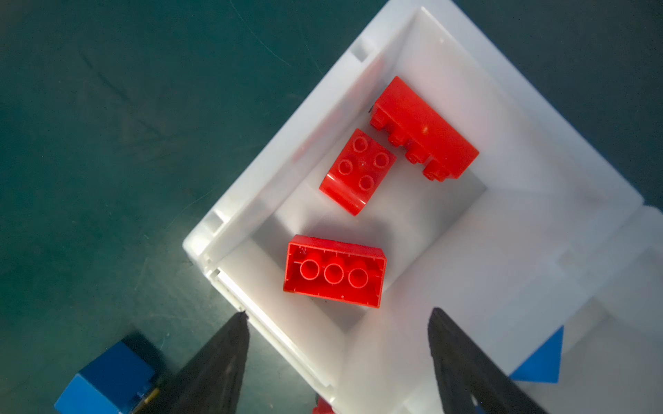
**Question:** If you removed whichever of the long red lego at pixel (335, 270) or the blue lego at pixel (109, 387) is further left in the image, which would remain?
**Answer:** the long red lego

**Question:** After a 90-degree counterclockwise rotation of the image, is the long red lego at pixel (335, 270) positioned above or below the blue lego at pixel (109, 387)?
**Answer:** above

